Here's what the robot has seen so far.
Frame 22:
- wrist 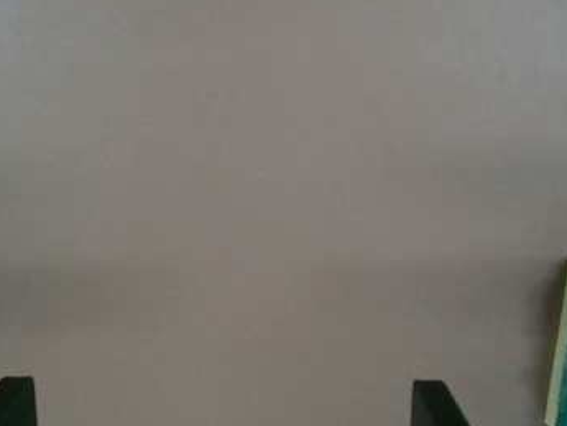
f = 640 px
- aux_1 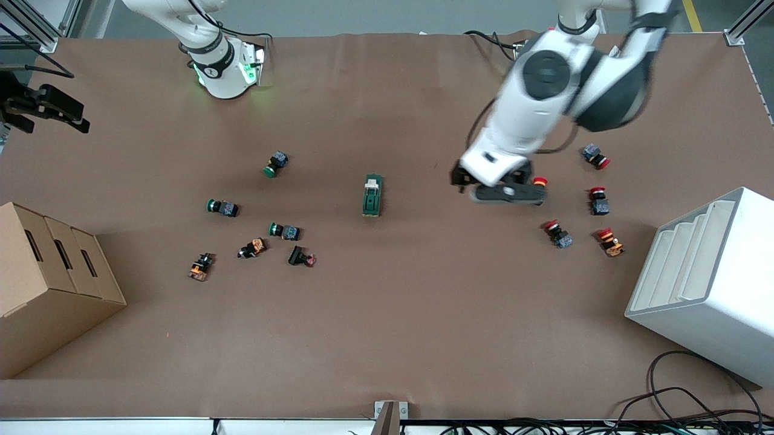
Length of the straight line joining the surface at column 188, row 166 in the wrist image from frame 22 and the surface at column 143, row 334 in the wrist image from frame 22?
Approximately 12.0 cm
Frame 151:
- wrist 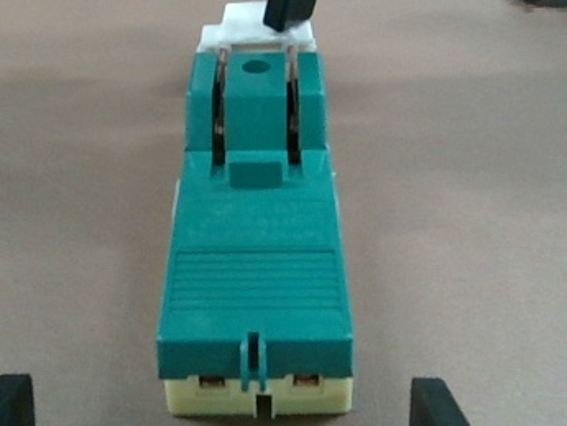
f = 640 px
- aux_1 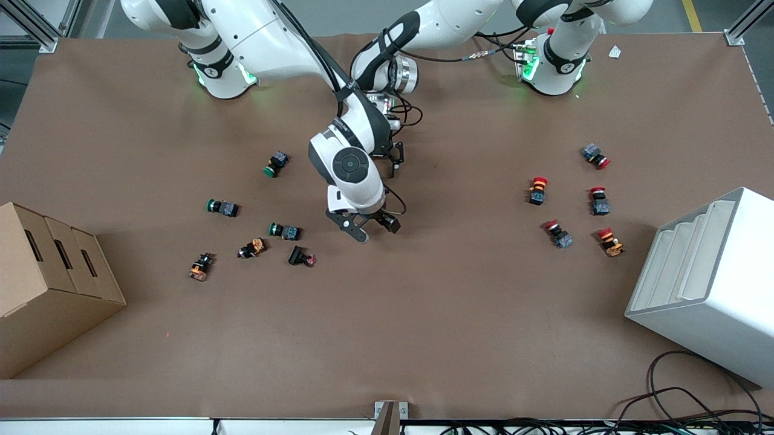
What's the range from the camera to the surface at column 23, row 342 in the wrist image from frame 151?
Approximately 17.2 cm
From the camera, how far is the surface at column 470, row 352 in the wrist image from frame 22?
Approximately 45.4 cm
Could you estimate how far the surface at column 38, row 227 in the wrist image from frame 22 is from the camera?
Approximately 42.3 cm
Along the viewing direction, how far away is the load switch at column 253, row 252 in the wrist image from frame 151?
Approximately 15.6 cm
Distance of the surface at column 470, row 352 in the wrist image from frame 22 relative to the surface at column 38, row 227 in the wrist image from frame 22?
Approximately 30.9 cm
